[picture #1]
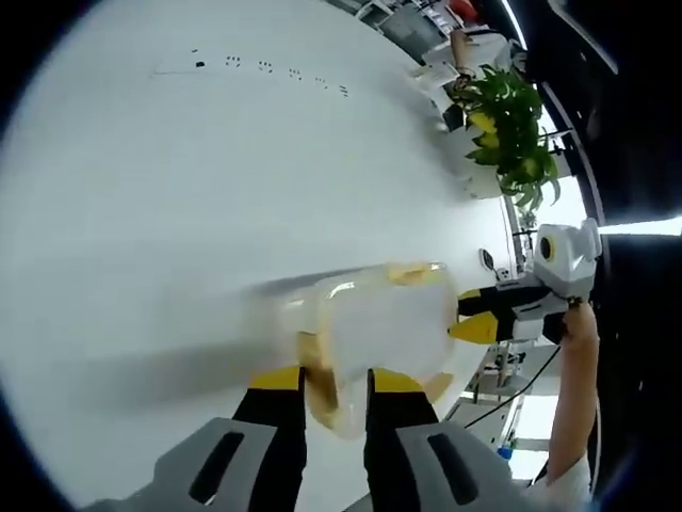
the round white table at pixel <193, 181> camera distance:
0.138 m
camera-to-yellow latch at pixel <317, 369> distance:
0.110 m
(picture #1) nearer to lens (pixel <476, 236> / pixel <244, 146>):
Pixel <244, 146>
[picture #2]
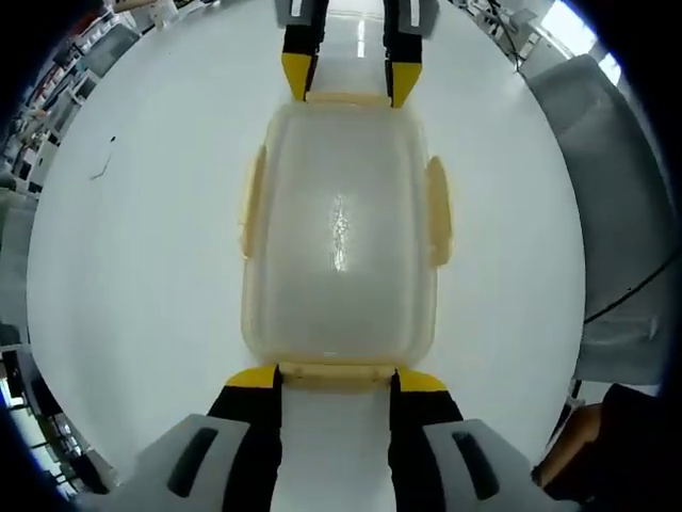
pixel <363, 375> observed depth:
0.108 m
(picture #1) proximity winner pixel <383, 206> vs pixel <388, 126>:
Pixel <383, 206>
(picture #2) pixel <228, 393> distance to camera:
0.074 m
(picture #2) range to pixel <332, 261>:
0.123 m
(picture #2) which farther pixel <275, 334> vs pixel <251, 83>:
Pixel <251, 83>
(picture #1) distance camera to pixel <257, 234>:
0.169 m
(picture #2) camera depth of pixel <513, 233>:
0.135 m
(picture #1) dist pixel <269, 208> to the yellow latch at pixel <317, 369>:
0.130 m
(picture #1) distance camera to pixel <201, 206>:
0.142 m
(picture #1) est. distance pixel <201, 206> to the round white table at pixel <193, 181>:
0.022 m
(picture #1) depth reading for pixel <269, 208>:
0.178 m
